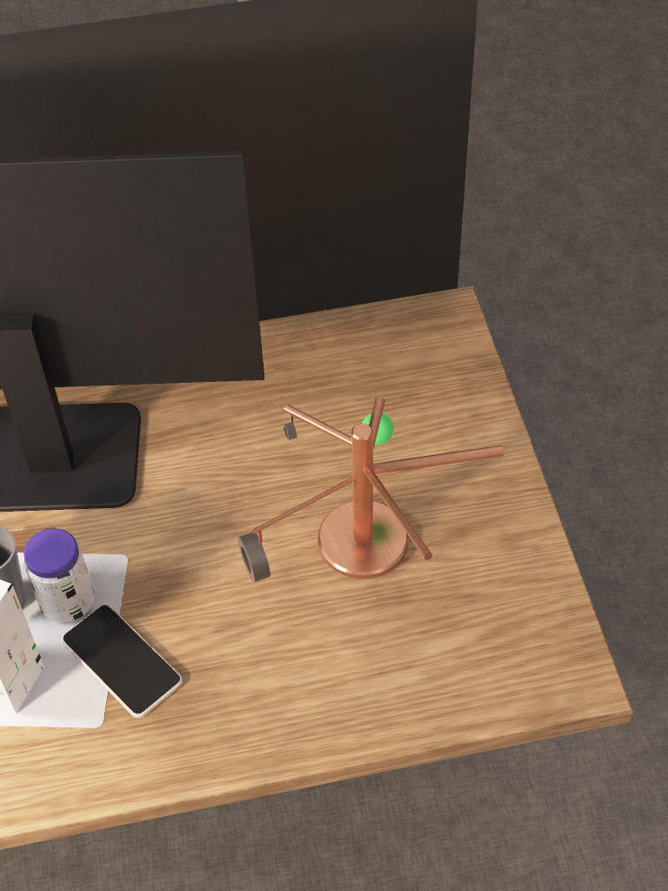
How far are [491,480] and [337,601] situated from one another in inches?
10.51

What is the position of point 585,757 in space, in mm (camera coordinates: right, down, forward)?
(447, 553, 2416)

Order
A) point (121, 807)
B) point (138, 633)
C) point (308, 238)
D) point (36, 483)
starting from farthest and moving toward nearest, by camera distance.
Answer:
1. point (308, 238)
2. point (36, 483)
3. point (138, 633)
4. point (121, 807)

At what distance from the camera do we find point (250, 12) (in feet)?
5.453

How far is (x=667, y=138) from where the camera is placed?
3439 mm

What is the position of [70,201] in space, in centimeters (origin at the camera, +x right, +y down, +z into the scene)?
(-27.9, -25.8, 143.8)

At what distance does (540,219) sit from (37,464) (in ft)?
6.037

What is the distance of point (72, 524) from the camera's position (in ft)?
5.665

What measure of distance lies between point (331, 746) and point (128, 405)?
1.853 feet

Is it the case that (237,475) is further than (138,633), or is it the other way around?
(237,475)

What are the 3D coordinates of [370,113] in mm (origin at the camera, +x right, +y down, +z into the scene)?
(48, -443, 1820)

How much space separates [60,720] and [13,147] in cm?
72.8

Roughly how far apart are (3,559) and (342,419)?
48.0 cm

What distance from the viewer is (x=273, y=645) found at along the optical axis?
5.292ft

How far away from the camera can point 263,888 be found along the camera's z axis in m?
2.284

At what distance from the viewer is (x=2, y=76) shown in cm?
166.0

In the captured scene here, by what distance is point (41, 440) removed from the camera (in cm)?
171.3

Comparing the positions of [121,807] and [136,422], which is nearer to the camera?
[121,807]

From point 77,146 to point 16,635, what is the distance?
2.138 feet

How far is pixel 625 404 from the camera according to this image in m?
2.911

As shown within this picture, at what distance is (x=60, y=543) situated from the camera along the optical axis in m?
1.572

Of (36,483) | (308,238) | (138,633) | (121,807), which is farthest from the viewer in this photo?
(308,238)
